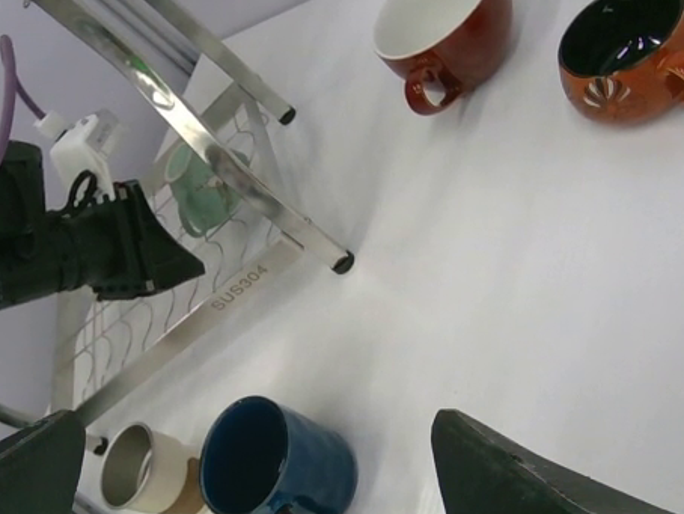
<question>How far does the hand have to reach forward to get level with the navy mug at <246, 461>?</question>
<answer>The navy mug at <246, 461> is 14.6 cm ahead.</answer>
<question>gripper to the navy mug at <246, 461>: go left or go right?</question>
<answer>Should be left.</answer>
